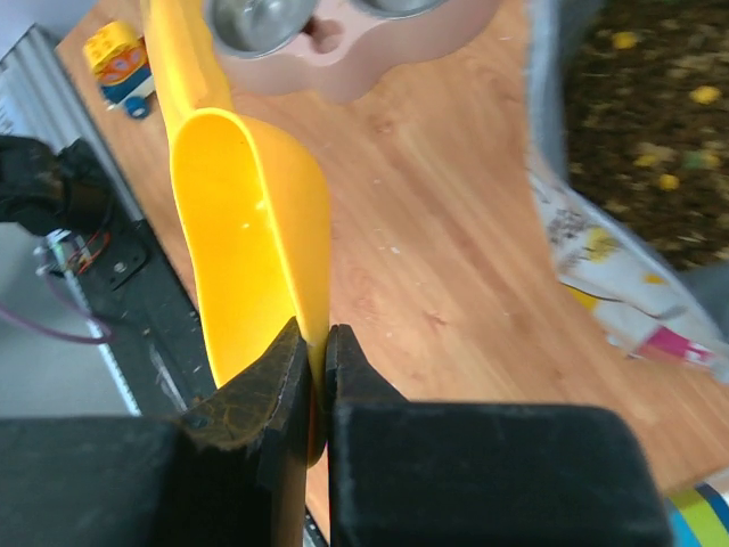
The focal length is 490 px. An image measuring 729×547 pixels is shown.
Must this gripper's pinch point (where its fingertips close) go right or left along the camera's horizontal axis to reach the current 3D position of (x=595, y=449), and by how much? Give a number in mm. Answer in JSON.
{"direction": "right", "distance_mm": 29}

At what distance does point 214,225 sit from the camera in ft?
0.595

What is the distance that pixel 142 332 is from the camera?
0.539 m

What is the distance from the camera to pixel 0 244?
0.628m

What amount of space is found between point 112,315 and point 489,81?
47.8cm

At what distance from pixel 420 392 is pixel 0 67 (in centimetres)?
73.1

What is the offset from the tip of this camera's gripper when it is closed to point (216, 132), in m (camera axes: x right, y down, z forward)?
(-0.038, -0.066, 0.018)

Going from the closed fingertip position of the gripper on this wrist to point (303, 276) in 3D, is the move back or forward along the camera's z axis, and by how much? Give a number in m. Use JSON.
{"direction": "back", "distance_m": 0.022}

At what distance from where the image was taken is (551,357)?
0.413 metres

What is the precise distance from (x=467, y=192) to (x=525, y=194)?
0.163ft

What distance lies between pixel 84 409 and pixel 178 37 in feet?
1.689

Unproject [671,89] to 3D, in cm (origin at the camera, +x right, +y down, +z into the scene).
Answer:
(17.0, -10.2, 27.7)

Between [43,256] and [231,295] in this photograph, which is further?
[43,256]

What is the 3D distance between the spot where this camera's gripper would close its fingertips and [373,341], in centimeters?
31.6

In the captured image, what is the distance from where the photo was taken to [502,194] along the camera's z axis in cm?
43.8

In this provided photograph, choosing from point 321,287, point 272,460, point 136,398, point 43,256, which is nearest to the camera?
point 272,460

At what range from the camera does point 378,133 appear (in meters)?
0.480

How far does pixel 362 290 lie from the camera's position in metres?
0.469

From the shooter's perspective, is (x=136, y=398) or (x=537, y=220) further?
(x=136, y=398)

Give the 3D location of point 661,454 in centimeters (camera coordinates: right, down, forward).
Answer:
(1.9, 1.2, 3.3)

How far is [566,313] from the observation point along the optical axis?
0.413 m

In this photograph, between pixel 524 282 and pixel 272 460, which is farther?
pixel 524 282

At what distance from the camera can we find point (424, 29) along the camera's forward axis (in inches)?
16.97

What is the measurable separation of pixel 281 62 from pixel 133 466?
0.492 m

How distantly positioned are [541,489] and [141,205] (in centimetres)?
60.5

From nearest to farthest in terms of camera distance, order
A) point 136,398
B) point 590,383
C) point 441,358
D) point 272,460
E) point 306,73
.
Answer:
point 272,460, point 590,383, point 441,358, point 306,73, point 136,398

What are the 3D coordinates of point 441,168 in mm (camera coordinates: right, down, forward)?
(71, -98, 458)
